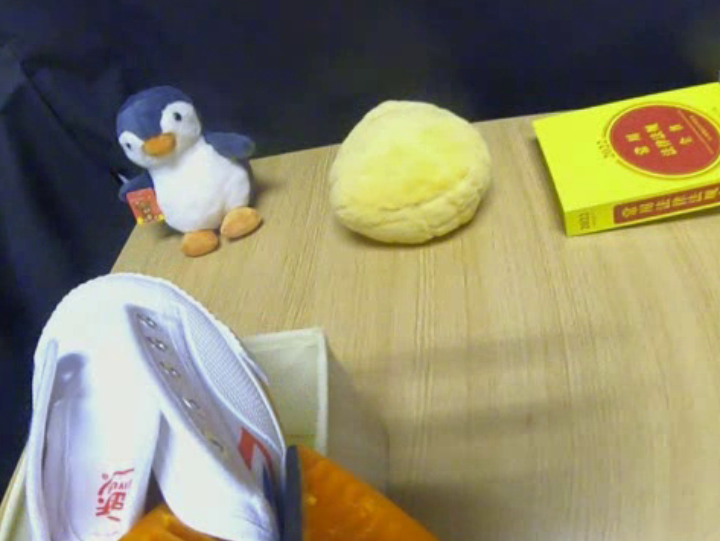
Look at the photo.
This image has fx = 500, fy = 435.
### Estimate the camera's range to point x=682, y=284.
Roughly 400 mm from the viewpoint.

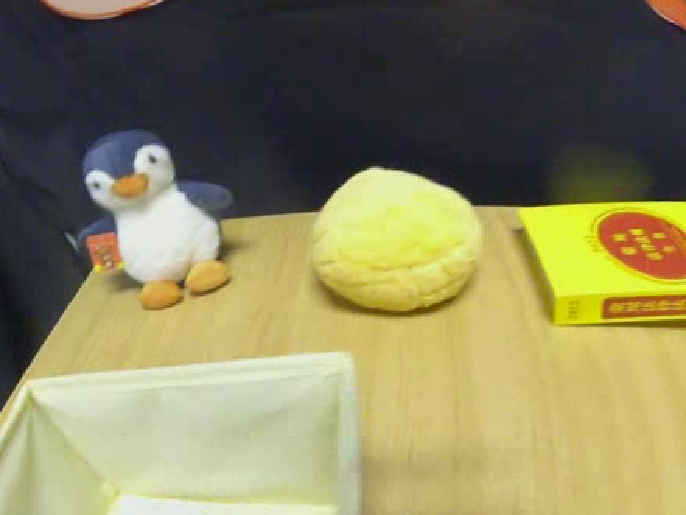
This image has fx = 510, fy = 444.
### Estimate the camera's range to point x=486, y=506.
Roughly 325 mm from the viewpoint.

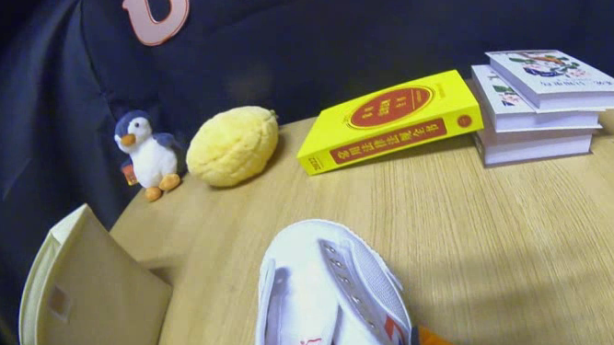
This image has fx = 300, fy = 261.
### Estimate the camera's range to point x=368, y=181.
Roughly 386 mm from the viewpoint.

